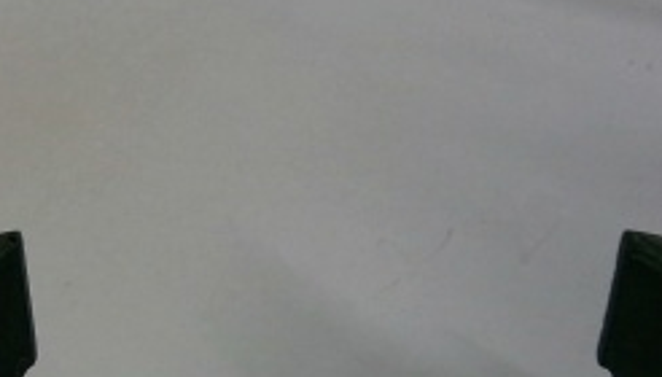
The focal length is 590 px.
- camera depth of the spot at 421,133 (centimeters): 17.9
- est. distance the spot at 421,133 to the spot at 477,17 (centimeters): 5.6
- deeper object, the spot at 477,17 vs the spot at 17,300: spot at 477,17
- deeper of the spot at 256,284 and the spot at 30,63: spot at 30,63
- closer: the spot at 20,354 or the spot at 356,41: spot at 20,354
